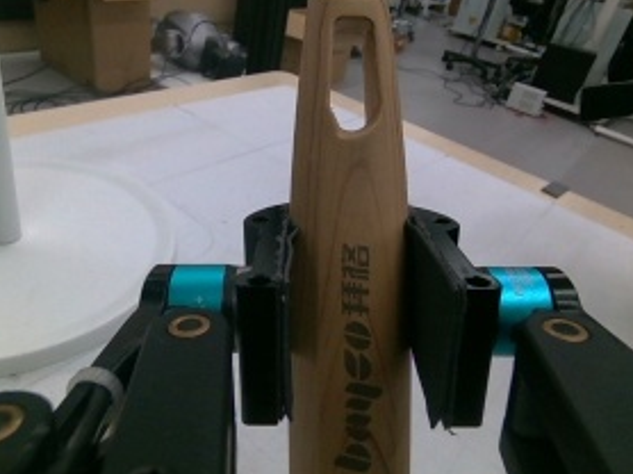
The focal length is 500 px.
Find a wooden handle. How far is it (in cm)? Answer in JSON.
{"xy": [349, 349], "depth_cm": 7.9}
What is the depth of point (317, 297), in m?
0.080
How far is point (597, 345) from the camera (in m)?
0.061
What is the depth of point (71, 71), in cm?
225.4
